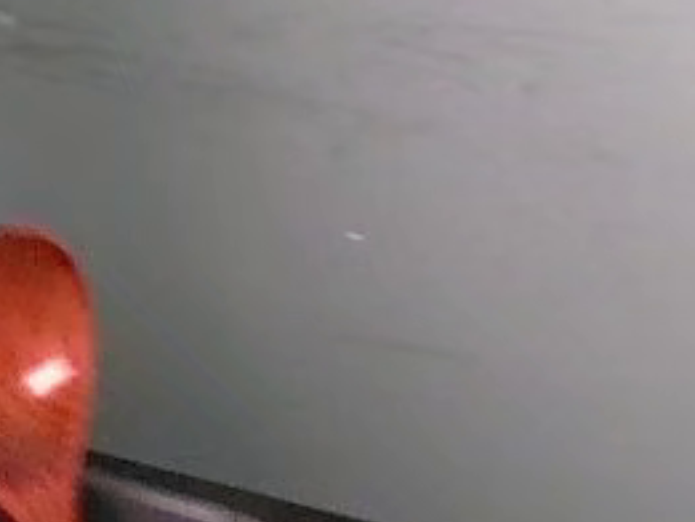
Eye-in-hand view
(1) 110 cm: is the spot at pixel (384, 310) farther than that from the camera?
Solution: no
(2) how far away is the spot at pixel (248, 331) from the camera in this shot
Measure in centimeters.
Solution: 91.4 cm
(3) How far do you reckon the spot at pixel (248, 331) is from the spot at pixel (384, 310) (centimeters)?
Solution: 13.0 cm
(4) The spot at pixel (19, 49) and the spot at pixel (344, 14): which is further from the camera?
Solution: the spot at pixel (19, 49)
(5) Could you estimate how far the spot at pixel (291, 331) is from the camera (centimeters)?
Solution: 89.7 cm
